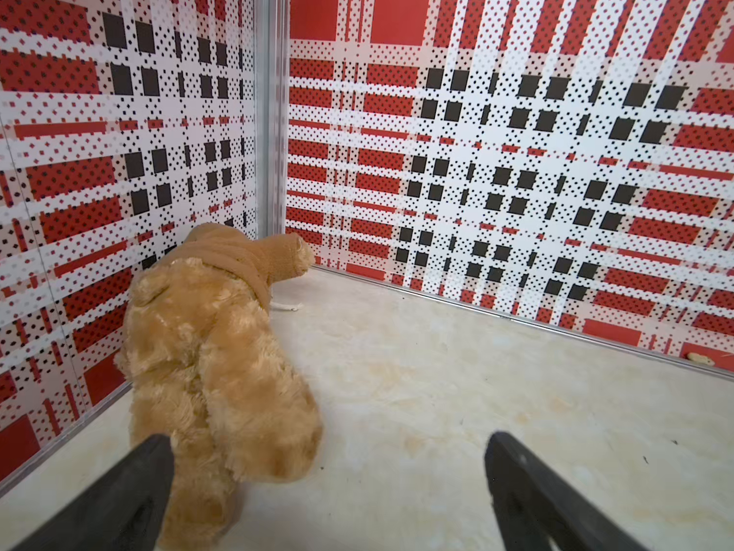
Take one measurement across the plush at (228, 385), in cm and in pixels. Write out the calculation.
Real span ≈ 12.1 cm
Endpoints: (133, 391), (305, 382)
Span in the image = √((305 - 133)² + (391 - 382)²) = 172 px
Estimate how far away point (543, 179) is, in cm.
43.2
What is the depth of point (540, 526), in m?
0.072
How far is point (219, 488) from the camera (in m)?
0.199
